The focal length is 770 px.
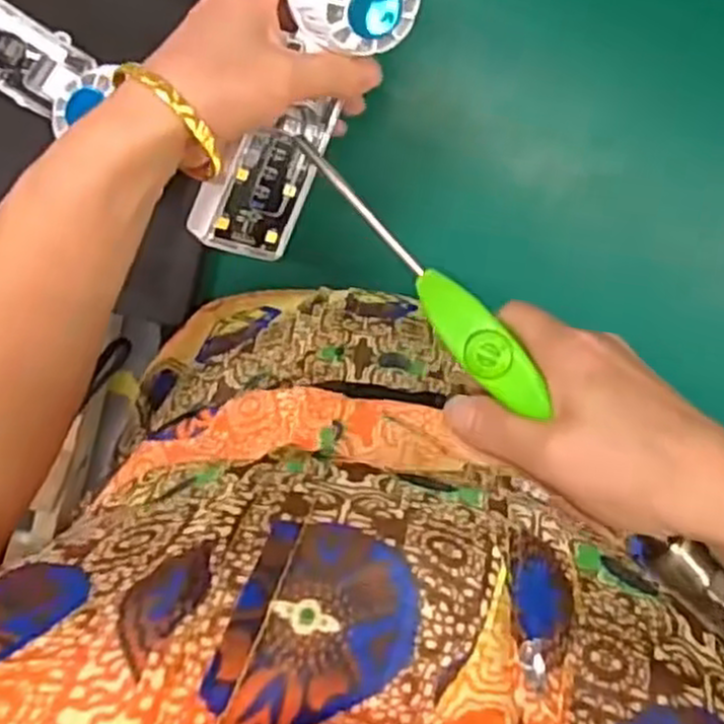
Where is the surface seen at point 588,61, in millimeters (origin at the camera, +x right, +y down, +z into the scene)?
(172, -228, 532)

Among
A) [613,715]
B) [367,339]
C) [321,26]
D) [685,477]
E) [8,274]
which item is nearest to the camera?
[613,715]

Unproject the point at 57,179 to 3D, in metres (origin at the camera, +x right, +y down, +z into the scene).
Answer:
(-0.118, -0.075, 0.314)

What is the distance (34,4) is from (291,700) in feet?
1.518

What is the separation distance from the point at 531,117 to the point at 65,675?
506 millimetres

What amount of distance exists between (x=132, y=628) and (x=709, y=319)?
1.634 feet

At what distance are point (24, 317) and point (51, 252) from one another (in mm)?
26

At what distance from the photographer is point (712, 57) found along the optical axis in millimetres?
493

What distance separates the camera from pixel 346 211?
61.4 centimetres

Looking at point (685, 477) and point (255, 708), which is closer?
point (255, 708)

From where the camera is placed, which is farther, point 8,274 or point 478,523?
point 8,274

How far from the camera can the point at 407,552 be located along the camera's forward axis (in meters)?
0.189

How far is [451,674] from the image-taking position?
187 mm

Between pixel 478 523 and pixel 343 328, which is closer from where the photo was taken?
pixel 478 523

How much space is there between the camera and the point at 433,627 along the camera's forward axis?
0.186 meters

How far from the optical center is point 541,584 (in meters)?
0.202

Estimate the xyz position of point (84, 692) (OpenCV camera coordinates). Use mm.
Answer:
(-47, 55, 158)

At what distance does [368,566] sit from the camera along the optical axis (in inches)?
7.29

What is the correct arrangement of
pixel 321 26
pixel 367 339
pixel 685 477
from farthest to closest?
pixel 367 339
pixel 321 26
pixel 685 477

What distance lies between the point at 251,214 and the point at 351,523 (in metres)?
0.223

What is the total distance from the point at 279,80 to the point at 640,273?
1.158 feet

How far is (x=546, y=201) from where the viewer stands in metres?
0.584

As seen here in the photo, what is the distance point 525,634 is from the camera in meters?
0.191
